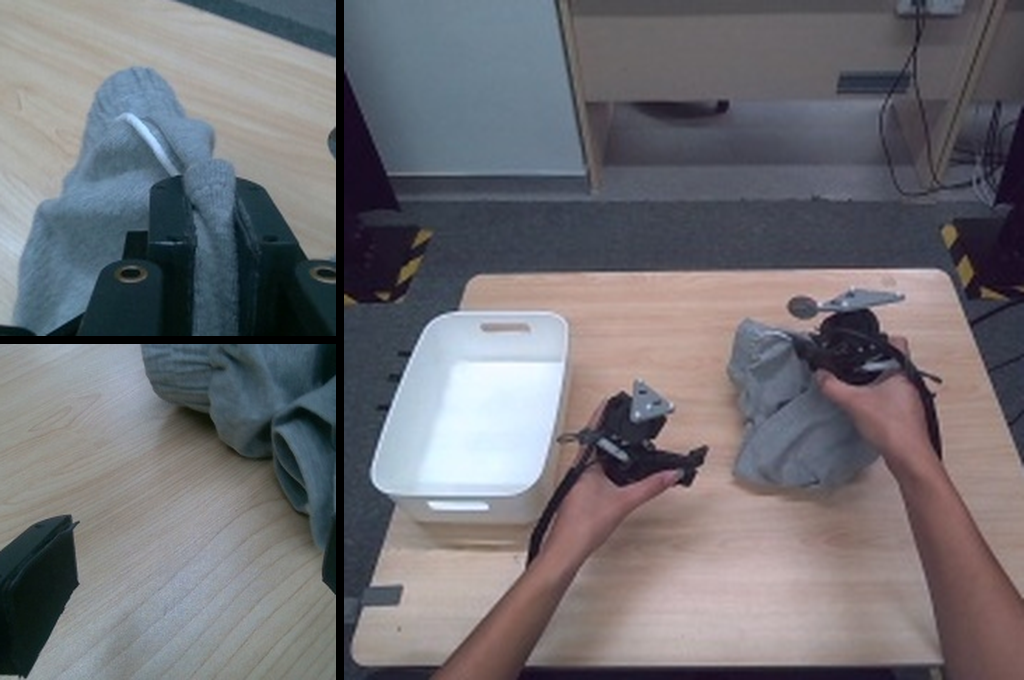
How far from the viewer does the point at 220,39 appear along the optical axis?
360 millimetres

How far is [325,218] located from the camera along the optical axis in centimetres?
25.1

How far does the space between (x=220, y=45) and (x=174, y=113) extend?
205 mm

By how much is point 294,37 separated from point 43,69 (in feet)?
3.81

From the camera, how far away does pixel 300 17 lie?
1388mm

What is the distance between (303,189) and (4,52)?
0.27 metres

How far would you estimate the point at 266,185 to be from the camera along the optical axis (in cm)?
26.6

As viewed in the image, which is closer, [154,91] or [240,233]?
[240,233]

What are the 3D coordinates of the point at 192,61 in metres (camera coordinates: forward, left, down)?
(0.342, -0.021, -0.089)

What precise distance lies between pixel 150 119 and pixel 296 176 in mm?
142

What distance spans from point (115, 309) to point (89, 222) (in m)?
0.09

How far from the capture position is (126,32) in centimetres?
36.6

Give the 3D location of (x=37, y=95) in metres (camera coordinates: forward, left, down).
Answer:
(0.318, 0.102, -0.057)

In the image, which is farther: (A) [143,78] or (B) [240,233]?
(A) [143,78]

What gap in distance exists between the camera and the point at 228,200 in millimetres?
97

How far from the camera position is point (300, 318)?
0.219ft

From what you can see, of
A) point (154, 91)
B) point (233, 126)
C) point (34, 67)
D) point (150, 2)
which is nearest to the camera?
point (154, 91)

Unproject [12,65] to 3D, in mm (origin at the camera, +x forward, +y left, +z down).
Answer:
(339, 131, -86)

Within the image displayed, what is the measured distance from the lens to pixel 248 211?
8.9cm

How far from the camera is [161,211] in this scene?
91 mm

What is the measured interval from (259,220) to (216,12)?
1.44 m

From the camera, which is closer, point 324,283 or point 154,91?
point 324,283

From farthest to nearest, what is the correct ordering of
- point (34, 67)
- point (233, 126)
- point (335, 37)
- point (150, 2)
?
point (335, 37)
point (150, 2)
point (34, 67)
point (233, 126)
